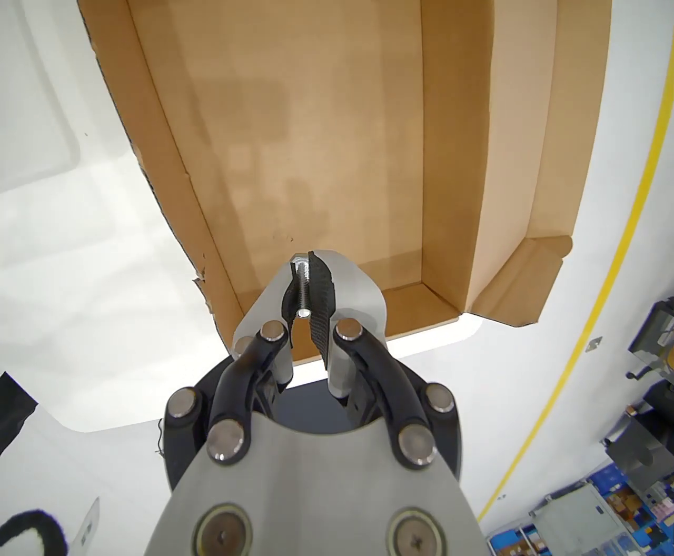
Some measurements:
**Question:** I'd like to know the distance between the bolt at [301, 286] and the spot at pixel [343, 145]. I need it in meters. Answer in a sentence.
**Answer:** A straight line from the bolt at [301, 286] to the spot at pixel [343, 145] would be 0.146m long.

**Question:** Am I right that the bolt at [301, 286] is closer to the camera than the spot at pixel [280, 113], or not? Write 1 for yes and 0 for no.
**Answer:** 1

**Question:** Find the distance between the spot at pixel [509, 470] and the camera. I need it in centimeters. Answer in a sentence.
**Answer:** Seen from the camera, the spot at pixel [509, 470] lies at a depth of 255.6cm.

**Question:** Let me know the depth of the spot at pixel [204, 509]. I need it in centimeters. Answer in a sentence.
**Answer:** The spot at pixel [204, 509] lies at roughly 4.6cm from the camera.

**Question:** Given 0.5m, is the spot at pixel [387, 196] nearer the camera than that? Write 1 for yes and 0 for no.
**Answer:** 1

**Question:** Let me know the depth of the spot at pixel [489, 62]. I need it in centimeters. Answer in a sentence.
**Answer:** From the lens, the spot at pixel [489, 62] is about 14.1cm away.

